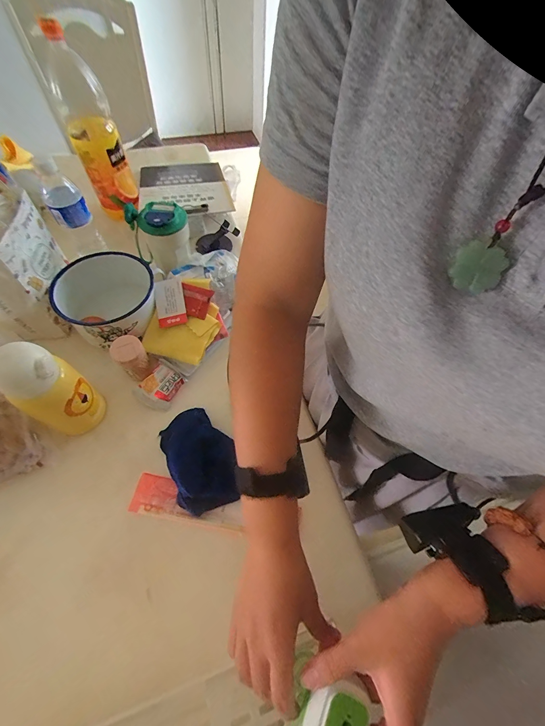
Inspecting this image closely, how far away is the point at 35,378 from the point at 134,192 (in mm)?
546

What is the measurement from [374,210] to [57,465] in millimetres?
587

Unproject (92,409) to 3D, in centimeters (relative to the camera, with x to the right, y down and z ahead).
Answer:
(-29.0, 7.4, 49.3)

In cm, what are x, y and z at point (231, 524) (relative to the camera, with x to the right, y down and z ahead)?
(-6.2, 24.1, 45.8)

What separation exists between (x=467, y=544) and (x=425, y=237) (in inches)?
11.16

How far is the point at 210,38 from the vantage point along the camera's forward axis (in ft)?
5.286

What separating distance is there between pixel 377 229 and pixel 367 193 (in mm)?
21

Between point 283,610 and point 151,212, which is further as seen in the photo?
point 151,212

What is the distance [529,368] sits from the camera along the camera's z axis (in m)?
0.143

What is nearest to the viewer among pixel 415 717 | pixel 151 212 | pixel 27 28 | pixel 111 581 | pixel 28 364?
pixel 415 717

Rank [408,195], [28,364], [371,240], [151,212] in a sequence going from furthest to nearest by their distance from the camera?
[151,212] → [28,364] → [371,240] → [408,195]

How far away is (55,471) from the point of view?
1.644 ft

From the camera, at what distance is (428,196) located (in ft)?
0.490

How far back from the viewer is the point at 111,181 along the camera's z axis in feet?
2.177

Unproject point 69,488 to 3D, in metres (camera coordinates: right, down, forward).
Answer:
(-0.326, 0.201, 0.493)

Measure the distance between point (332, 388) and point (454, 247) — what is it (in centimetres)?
26.0

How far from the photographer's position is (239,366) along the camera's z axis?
29.2 cm

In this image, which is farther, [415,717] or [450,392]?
[415,717]

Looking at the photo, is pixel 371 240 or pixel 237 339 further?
pixel 237 339

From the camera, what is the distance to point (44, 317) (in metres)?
0.548

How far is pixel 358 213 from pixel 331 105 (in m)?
0.066

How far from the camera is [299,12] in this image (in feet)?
0.548

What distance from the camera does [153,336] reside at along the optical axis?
0.572 m
